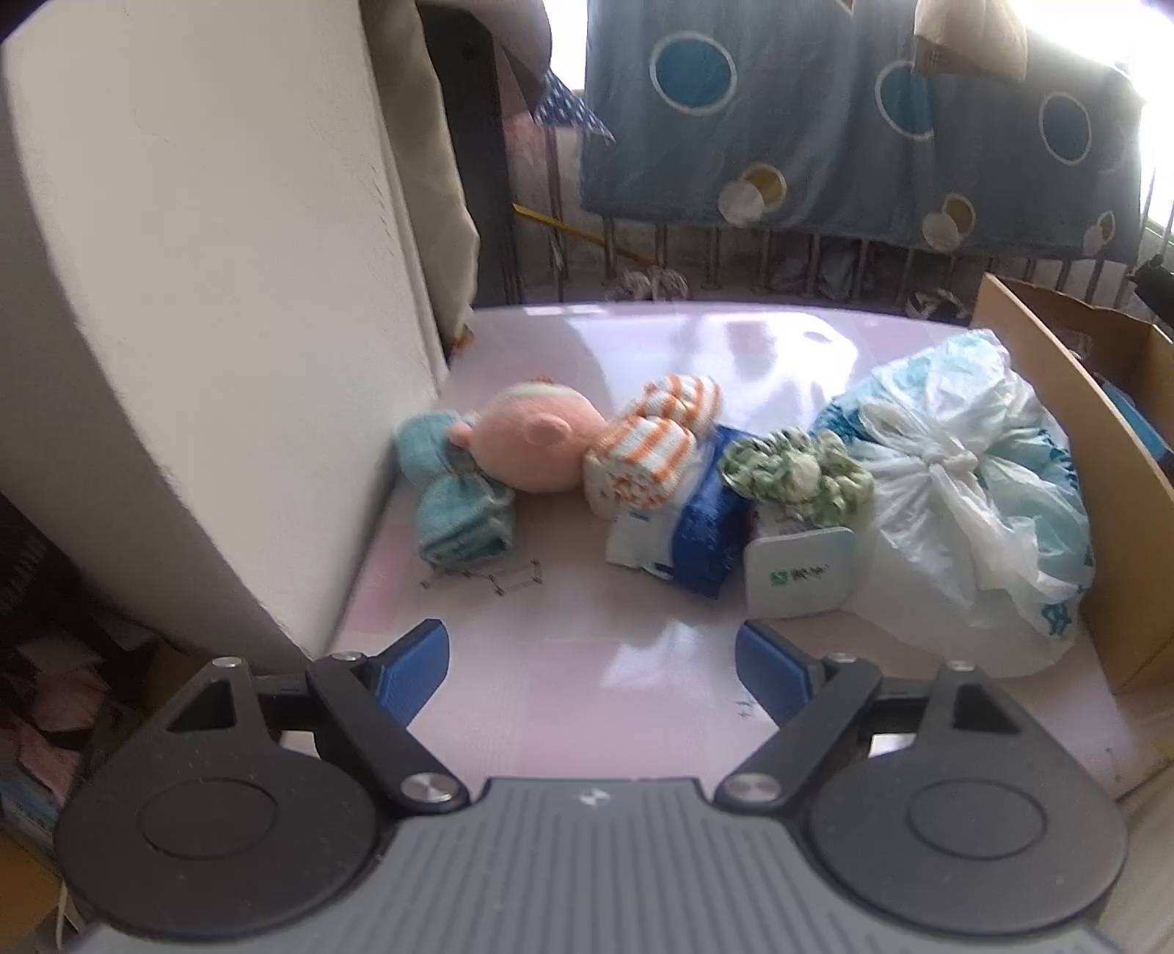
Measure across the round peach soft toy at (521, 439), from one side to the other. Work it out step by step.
True span ≈ 7.6 cm
Edges: (503, 483), (547, 381)
Span in the image = √((547 - 503)² + (483 - 381)²) = 111 px
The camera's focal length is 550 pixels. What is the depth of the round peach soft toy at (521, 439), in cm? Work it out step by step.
Distance = focal length × true span / span in the image = 550 × 7.6 / 111 = 37.7 cm
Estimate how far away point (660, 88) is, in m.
1.08
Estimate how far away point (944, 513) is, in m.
0.26
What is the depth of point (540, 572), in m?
0.35
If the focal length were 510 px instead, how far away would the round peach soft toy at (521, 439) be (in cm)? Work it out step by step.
Distance = focal length × true span / span in the image = 510 × 7.6 / 111 = 34.9 cm
